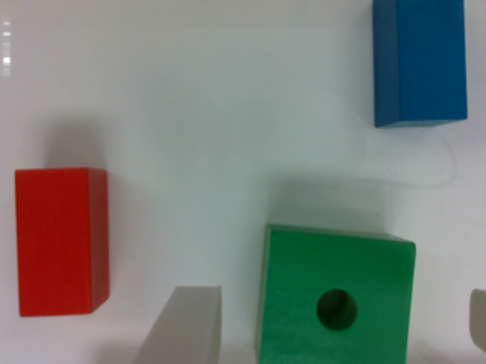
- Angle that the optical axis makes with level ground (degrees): 88 deg
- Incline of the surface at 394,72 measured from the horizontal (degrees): 84 deg
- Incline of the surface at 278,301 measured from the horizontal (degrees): 2 deg
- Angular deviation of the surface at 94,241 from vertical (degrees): 1 deg
